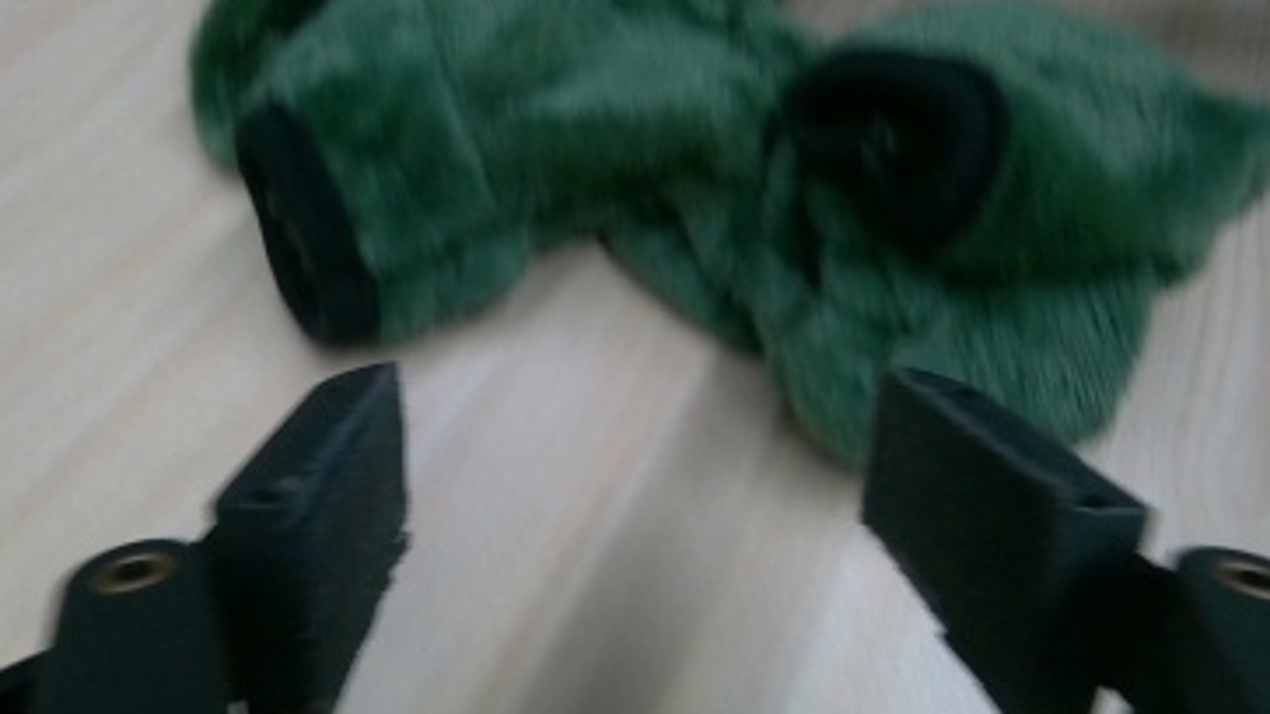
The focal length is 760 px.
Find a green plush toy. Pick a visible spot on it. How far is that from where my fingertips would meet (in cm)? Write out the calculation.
Where the fingertips would meet: at (635, 418), depth ≈ 11.4 cm
Green plush toy: at (928, 194), depth ≈ 13.3 cm
Forward = object depth - fingertip depth = 13.3 - 11.4 = 1.9 cm
Right of the fingertips ≈ 5.3 cm
Down from the fingertips ≈ -3.8 cm
Straight-line distance = √(forward² + right² + down²) = √(1.9² + 5.3² + (-3.8)²) = 6.8 cm
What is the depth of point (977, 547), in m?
0.077
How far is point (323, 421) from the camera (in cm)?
8.2
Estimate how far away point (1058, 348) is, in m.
0.135
